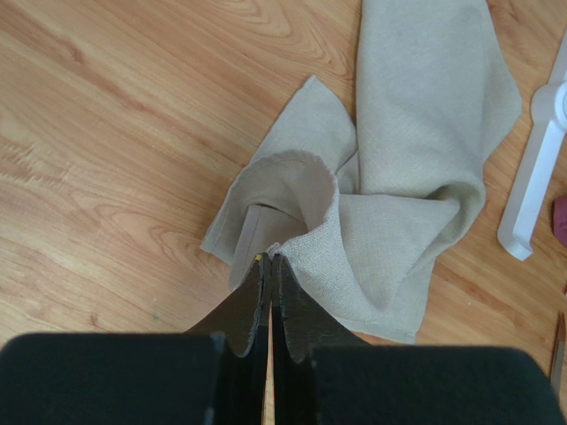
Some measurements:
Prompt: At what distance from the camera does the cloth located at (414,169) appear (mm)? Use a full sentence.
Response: In camera coordinates, the cloth located at (414,169) has a depth of 332 millimetres.

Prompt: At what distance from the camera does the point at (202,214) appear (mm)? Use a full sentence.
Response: In camera coordinates, the point at (202,214) has a depth of 315 millimetres.

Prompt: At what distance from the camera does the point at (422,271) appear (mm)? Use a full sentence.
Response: In camera coordinates, the point at (422,271) has a depth of 366 millimetres.

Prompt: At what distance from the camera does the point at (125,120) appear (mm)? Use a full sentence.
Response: In camera coordinates, the point at (125,120) has a depth of 291 millimetres.

